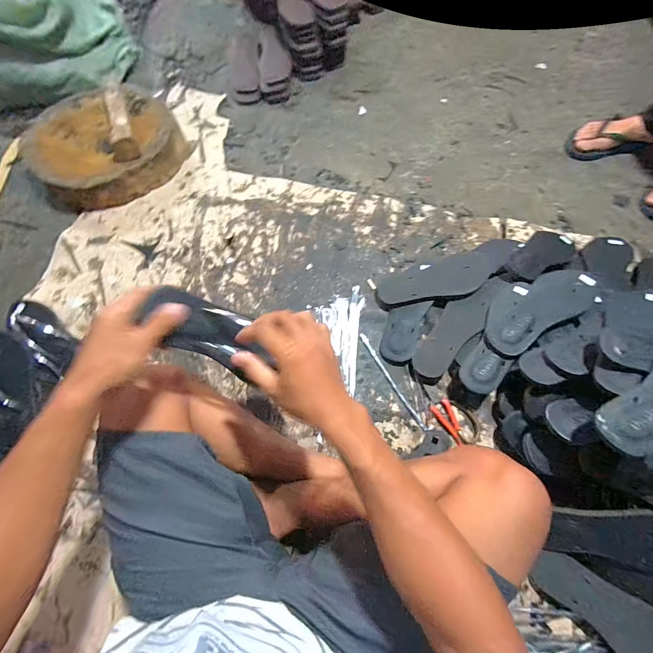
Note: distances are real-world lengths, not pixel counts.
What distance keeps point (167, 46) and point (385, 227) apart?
0.982m

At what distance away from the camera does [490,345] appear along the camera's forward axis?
0.619 metres

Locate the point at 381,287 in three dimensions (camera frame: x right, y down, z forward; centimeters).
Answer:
(12.6, -9.0, 74.2)

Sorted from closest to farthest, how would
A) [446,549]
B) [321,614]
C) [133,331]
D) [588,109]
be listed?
[446,549] → [133,331] → [321,614] → [588,109]

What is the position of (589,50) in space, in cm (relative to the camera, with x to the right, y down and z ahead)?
(78.8, -82.6, 96.9)

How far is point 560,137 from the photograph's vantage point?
88.8 centimetres

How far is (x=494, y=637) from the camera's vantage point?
0.254m

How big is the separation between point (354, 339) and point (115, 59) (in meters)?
1.168

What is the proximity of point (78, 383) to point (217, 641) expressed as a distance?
259mm

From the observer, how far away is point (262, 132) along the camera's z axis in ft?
3.036

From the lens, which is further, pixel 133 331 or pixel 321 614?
pixel 321 614

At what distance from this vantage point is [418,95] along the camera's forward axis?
0.953m

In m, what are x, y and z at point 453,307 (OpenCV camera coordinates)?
(0.266, -0.041, 0.680)

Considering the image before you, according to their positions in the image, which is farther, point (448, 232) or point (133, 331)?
point (448, 232)

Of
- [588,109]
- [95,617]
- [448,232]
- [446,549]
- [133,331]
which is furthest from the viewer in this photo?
[588,109]

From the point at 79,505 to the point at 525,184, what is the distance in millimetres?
1161

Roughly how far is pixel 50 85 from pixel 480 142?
1258mm

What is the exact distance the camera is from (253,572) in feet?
1.434

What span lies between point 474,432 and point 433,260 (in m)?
0.375

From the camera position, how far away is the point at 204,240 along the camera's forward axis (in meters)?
0.789

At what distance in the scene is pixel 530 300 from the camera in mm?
625

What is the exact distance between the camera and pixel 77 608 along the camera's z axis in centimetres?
53.6

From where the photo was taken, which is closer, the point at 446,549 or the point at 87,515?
the point at 446,549
